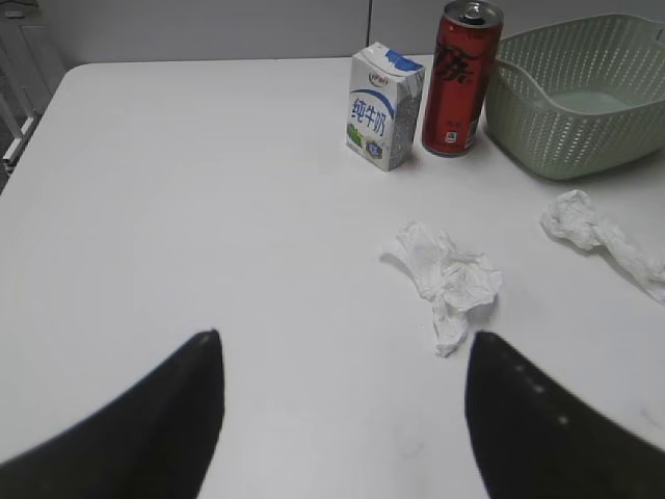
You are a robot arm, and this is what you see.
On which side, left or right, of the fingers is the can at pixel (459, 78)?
right

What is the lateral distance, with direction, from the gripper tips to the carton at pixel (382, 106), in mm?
right 41 mm

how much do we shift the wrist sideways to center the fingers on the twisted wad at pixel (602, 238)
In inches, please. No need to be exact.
right 9 in

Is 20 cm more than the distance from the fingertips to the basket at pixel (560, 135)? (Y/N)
N

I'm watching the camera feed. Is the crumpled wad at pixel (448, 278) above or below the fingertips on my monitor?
above

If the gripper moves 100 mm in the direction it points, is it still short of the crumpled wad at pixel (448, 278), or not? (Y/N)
Y

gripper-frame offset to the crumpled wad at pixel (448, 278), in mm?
right 89 mm, down 107 mm, forward 279 mm

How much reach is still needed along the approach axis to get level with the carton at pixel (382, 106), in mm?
408 mm

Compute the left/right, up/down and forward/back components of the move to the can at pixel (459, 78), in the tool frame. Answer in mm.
right 114 mm, up 41 mm, forward 409 mm

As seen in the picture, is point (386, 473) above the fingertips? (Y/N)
N

